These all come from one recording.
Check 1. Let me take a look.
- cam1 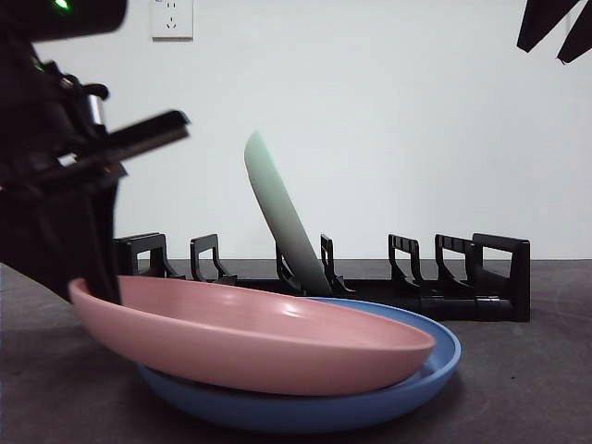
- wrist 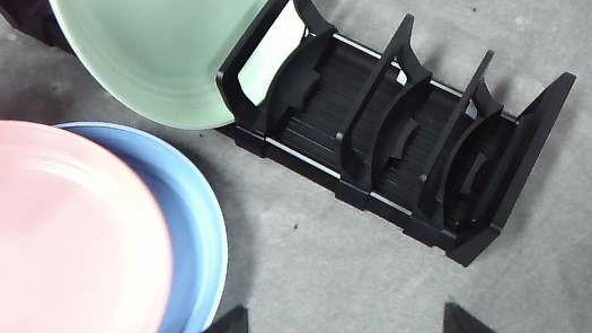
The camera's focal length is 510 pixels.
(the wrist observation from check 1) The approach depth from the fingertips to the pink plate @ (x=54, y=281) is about one hundred seventy-eight millimetres.
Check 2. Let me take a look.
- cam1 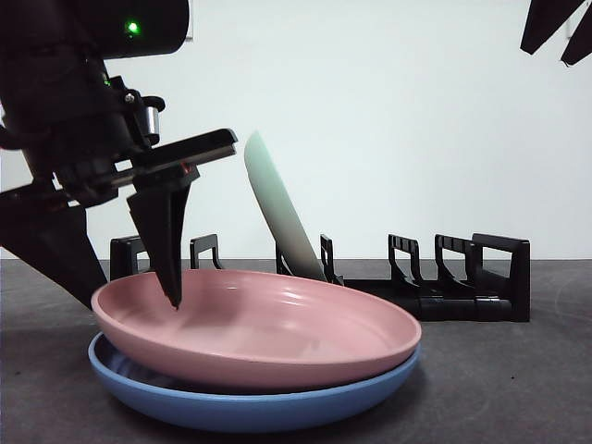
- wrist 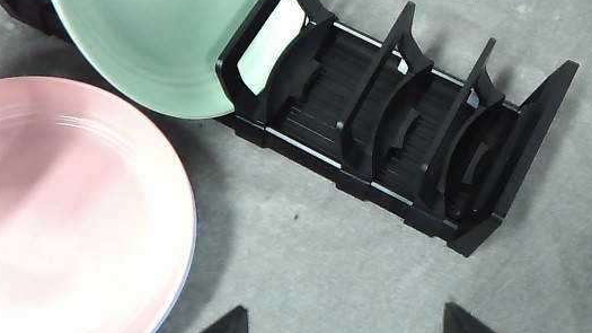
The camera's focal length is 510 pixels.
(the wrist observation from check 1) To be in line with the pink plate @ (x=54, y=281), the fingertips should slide one hundred eighty-three millimetres left.
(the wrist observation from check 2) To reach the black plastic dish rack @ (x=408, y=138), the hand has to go right.
